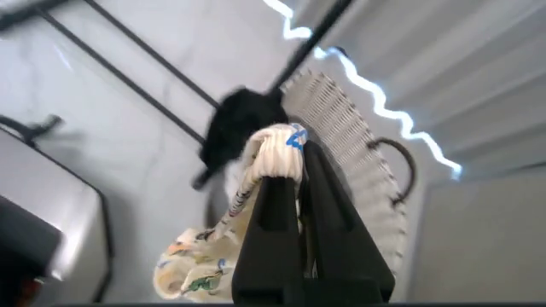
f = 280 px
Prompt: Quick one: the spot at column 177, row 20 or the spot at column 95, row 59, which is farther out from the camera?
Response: The spot at column 177, row 20.

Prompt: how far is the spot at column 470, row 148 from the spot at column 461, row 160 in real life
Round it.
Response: Around 8cm.

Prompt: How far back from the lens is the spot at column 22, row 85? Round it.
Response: Around 77cm.

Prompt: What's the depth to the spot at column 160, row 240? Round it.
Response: Around 78cm.

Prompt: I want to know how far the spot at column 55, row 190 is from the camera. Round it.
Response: Around 49cm.

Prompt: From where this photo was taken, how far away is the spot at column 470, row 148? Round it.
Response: Around 106cm.

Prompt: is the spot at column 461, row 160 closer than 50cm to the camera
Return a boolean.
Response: False

